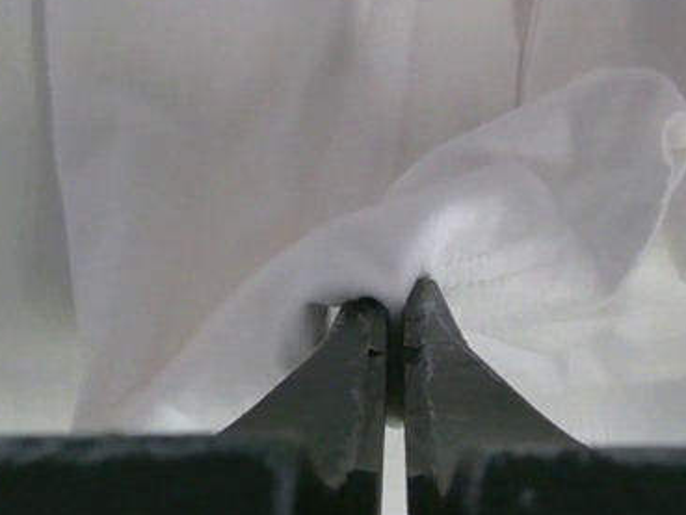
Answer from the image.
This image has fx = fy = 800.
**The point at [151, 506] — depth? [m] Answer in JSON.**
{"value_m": 0.035}

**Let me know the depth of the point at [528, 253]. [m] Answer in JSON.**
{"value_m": 0.167}

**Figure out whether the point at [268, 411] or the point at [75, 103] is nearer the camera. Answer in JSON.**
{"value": "point at [268, 411]"}

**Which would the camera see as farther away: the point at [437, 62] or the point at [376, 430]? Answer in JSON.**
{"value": "point at [437, 62]"}

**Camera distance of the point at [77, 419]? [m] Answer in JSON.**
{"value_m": 0.259}

